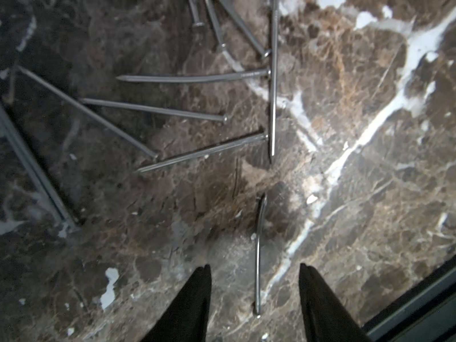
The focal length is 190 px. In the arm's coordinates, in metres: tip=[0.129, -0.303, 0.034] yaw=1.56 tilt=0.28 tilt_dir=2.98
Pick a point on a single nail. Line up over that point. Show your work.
Single nail: at (257, 260)
Going straight down, the gripper lands at: (254, 247)
Error right in the picture ~ 0.002 m
Error up in the picture ~ -0.008 m
Picture right, in the arm's axes = (cos(yaw), sin(yaw)) = (cos(1.56), sin(1.56)) = (0.011, 1.000)
Picture up, in the arm's axes = (-sin(yaw), cos(yaw)) = (-1.000, 0.011)
Move = error right * picture right + error up * picture up = 0.002 * (0.011, 1.000) + (-0.008) * (-1.000, 0.011) = (0.008, 0.002) m
Target = tip + move = (0.129, -0.303) + (0.008, 0.002) = (0.137, -0.301) m
Distance to move = sqrt(0.008**2 + 0.002**2) = 0.008 m
Lined up before the move (within 0.02 m)? 0.008 < 0.02, so yes
